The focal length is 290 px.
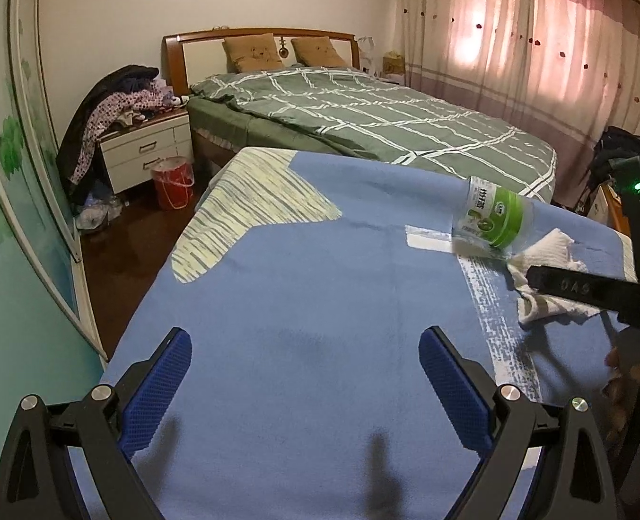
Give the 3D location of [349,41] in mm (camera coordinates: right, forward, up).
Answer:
(329, 2282, 2158)

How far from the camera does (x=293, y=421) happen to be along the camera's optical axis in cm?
12.7

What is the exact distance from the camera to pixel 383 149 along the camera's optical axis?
2.832 ft

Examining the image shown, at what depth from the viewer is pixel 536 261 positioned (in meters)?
0.204

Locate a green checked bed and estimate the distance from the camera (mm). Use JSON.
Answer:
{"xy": [375, 131], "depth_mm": 1008}

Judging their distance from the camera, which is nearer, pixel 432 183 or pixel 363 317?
pixel 363 317

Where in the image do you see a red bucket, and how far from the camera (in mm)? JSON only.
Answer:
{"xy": [172, 182], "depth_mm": 1425}

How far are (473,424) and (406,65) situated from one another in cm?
354.7

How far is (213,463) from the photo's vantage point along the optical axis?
0.346 feet

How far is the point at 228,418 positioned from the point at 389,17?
376.4 centimetres

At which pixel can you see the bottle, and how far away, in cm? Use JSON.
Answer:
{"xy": [491, 217], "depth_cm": 21.4}

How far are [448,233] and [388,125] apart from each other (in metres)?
1.044

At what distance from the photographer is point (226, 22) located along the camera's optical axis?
1544mm

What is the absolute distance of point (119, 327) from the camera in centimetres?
94.8

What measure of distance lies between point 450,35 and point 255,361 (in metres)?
3.388

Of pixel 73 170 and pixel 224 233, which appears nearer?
pixel 224 233

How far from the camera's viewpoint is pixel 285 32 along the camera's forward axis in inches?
72.95

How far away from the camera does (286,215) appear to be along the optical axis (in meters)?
0.245

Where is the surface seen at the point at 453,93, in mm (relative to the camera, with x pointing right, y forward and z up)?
(1439, 2461, 1727)

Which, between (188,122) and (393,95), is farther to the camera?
(393,95)
